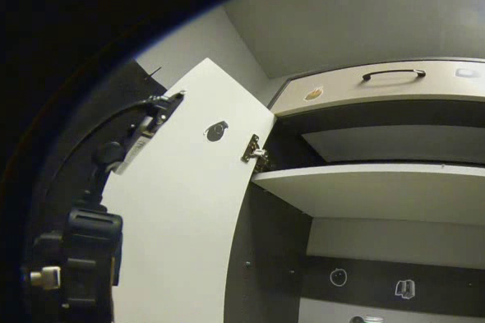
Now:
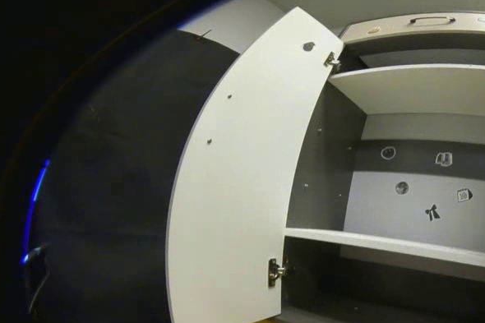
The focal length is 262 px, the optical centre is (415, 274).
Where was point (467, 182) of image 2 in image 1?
[433, 317]
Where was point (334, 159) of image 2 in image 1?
[274, 284]
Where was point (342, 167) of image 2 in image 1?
[286, 291]
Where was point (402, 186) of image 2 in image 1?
[357, 321]
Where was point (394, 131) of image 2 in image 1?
[345, 245]
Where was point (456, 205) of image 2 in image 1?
out of view
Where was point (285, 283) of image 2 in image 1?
out of view
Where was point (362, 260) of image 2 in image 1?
out of view
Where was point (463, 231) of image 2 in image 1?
out of view
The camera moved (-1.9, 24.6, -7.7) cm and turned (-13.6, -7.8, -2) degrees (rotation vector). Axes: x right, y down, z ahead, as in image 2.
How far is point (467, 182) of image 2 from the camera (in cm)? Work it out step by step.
Same point in image 1: (433, 317)
Lens distortion: too large to triangulate
Depth by eye ≈ 62.9 cm
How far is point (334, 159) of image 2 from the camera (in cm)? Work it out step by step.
Same point in image 1: (274, 284)
Lens distortion: too large to triangulate
Depth by eye ≈ 59.5 cm
